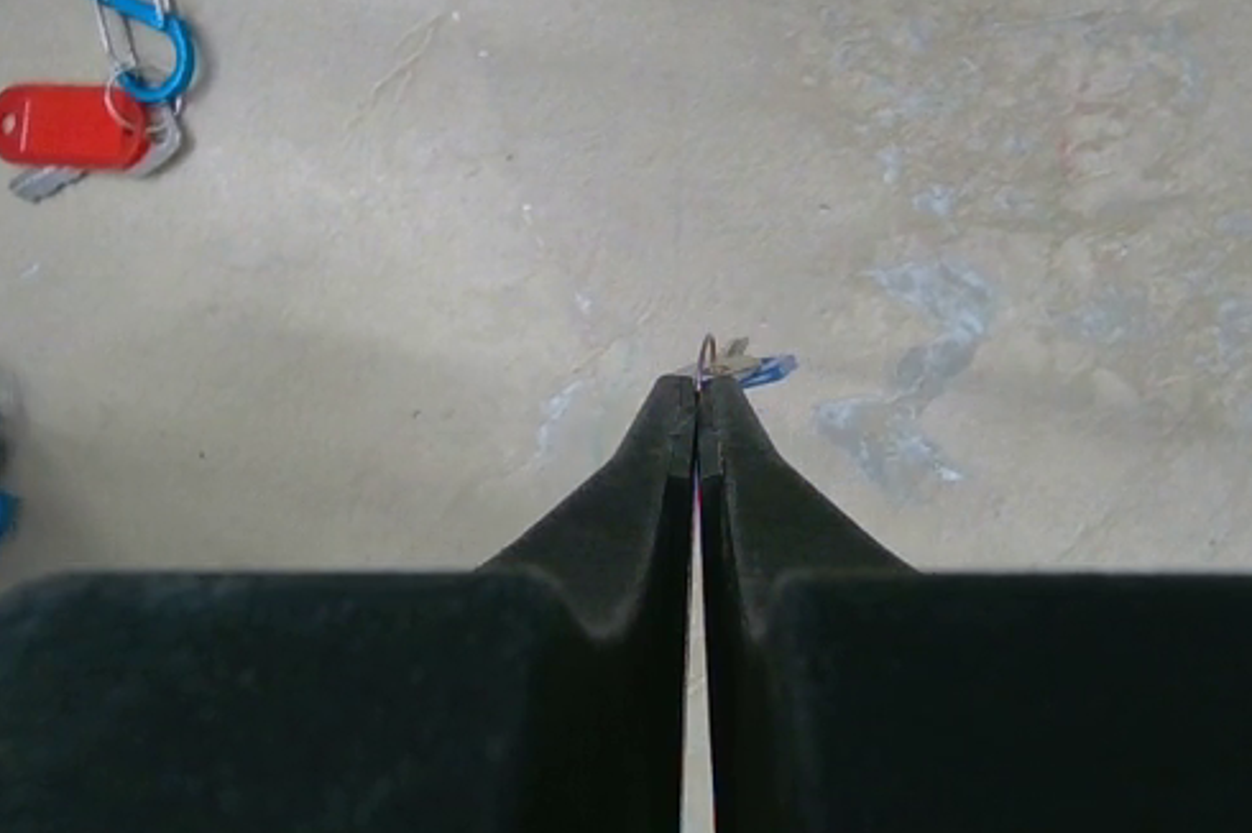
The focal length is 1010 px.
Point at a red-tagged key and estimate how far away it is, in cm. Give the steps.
Pixel: (42, 123)
Edge pixels: (66, 85), (66, 164)
Apparent span = 164 - 85 = 79 px
True span: about 2.1 cm
Distance = focal length * true span / apparent span = 1010 * 2.1 / 79 = 26.8 cm
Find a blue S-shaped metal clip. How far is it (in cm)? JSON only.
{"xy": [152, 14], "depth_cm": 26.0}
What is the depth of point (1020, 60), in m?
0.241
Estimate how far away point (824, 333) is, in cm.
24.8
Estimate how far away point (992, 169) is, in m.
0.243
